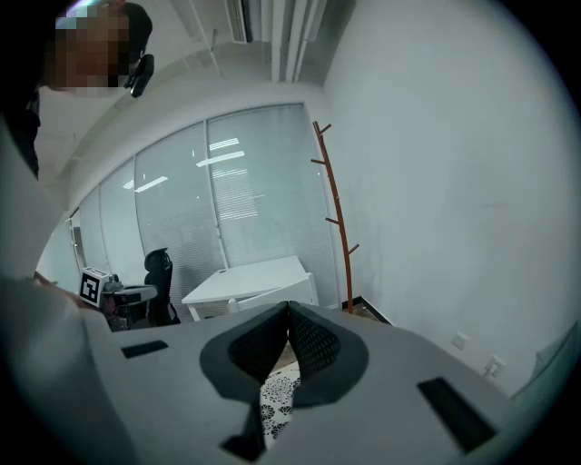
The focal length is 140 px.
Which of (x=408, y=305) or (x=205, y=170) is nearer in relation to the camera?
(x=408, y=305)

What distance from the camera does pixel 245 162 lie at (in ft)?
3.72

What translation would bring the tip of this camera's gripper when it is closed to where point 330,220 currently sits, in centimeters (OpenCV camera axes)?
(25.9, -13.7, 72.5)

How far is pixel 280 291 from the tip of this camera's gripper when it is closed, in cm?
44.2

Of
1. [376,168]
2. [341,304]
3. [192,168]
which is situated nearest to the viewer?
[376,168]

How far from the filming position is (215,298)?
668mm

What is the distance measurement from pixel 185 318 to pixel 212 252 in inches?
37.78

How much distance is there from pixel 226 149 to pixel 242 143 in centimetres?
16.3

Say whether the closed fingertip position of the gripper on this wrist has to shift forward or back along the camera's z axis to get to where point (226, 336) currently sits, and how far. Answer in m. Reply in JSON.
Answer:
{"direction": "back", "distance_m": 0.053}

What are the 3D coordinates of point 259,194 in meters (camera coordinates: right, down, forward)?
(-0.277, -0.346, 1.178)

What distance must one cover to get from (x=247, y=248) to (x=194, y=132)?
4.324 ft

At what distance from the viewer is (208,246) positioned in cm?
117.8

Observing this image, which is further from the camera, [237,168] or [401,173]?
[237,168]

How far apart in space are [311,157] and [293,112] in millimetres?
540

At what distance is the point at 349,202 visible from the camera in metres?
1.26

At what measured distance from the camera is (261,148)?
44.61 inches

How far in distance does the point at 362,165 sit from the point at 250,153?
0.99 meters

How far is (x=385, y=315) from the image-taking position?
37.79 inches

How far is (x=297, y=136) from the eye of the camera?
1151mm

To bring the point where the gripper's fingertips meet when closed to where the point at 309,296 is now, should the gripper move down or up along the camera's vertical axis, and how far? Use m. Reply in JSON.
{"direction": "down", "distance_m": 0.218}

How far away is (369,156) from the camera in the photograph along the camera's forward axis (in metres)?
0.85

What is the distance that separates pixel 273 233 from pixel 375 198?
892 mm

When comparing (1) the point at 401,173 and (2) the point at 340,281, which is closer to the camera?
(1) the point at 401,173

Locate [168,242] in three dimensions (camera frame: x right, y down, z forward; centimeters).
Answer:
(-124.7, 8.5, 113.0)

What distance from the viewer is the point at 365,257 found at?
120.7cm

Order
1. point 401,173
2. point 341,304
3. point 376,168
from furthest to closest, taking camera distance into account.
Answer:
1. point 341,304
2. point 376,168
3. point 401,173

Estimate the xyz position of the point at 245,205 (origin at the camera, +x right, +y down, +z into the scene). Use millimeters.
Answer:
(-400, -250, 1178)
